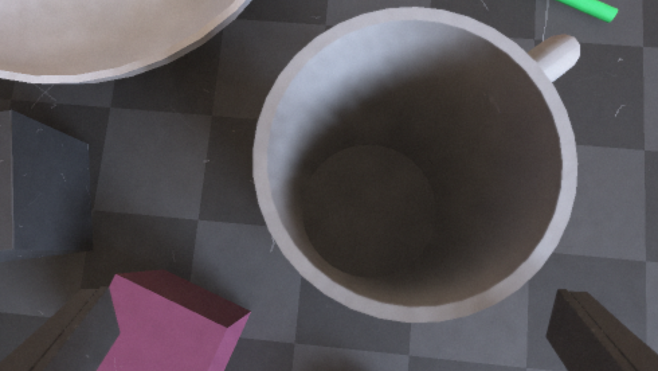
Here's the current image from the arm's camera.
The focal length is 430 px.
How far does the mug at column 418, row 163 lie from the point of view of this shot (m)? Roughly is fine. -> 0.20
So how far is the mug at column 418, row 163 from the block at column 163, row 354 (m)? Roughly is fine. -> 0.13
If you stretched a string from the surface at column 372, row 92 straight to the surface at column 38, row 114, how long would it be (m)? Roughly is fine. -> 0.17
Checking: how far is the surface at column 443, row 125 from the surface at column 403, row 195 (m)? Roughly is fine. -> 0.06
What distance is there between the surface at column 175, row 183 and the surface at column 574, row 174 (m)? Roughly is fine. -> 0.17
